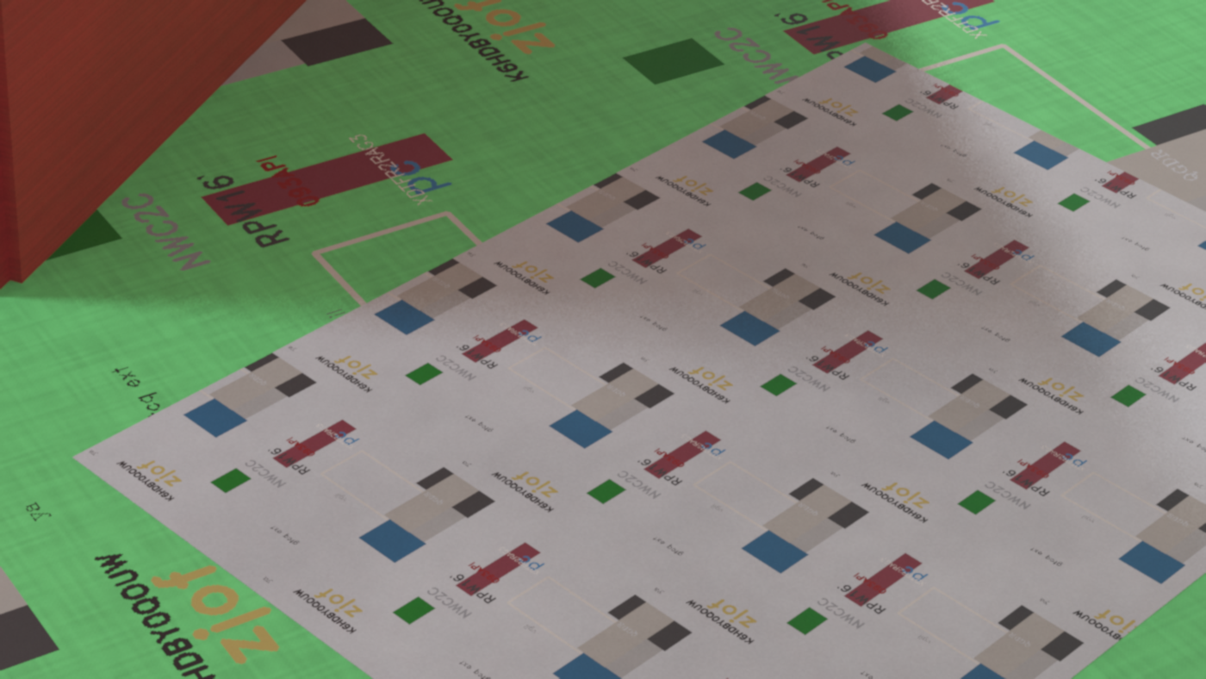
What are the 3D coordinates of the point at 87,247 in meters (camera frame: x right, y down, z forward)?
(-0.135, -0.024, 0.759)

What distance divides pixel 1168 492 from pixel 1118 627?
0.054 m

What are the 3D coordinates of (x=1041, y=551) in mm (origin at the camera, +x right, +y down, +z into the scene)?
(103, 50, 680)

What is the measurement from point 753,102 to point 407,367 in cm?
16.4

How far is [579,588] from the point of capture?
0.660 metres

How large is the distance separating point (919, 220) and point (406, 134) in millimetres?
145

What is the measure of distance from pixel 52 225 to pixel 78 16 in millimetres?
56

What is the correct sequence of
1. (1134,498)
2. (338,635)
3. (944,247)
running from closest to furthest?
1. (338,635)
2. (1134,498)
3. (944,247)

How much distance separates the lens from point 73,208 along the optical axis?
0.761 metres

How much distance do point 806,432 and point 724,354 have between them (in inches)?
1.44

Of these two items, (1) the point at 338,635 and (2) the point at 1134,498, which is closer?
(1) the point at 338,635

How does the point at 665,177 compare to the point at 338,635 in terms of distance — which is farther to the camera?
the point at 665,177

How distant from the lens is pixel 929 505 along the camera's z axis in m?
0.692

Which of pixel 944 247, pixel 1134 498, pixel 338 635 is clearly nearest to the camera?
pixel 338 635

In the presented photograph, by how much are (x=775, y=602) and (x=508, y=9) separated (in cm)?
27.4

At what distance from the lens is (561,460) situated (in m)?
0.698

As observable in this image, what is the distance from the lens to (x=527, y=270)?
2.499ft

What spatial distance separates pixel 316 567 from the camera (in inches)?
26.02

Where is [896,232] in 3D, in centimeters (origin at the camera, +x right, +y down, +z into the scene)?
(8.0, -2.9, 78.7)

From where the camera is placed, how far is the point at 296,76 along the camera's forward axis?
835 mm

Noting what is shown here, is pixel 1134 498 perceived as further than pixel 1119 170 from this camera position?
No

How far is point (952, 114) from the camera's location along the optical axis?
33.01 inches

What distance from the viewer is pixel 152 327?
733 millimetres
